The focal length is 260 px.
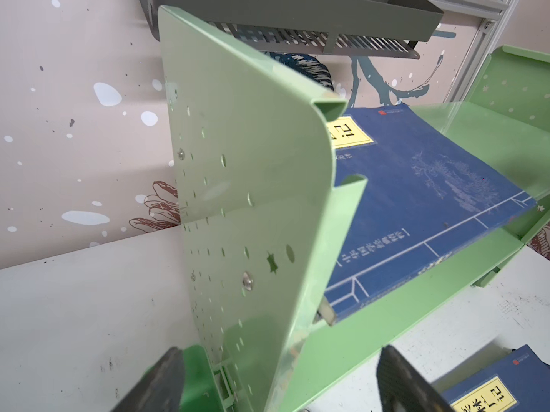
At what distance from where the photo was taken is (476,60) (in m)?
0.69

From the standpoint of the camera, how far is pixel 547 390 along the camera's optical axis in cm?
33.9

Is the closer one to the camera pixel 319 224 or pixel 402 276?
pixel 319 224

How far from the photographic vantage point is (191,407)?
299 mm

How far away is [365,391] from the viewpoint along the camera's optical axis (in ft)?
1.12

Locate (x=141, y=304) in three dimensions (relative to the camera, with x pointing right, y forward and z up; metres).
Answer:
(-0.204, 0.400, -0.142)

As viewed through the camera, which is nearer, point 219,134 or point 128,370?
point 219,134

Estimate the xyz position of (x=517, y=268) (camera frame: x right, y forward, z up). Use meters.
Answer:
(0.530, 0.555, -0.129)

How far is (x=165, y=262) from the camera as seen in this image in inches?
18.24

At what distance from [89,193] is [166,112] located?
0.593 ft

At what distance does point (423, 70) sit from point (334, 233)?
0.76 meters

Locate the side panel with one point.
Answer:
(251, 164)

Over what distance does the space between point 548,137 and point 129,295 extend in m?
0.65

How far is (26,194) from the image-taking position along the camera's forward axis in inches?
15.63

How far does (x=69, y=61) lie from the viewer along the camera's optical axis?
1.127 feet

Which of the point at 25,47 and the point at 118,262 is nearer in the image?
the point at 25,47

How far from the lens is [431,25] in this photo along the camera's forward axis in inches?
14.68

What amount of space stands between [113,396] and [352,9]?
51.1 cm
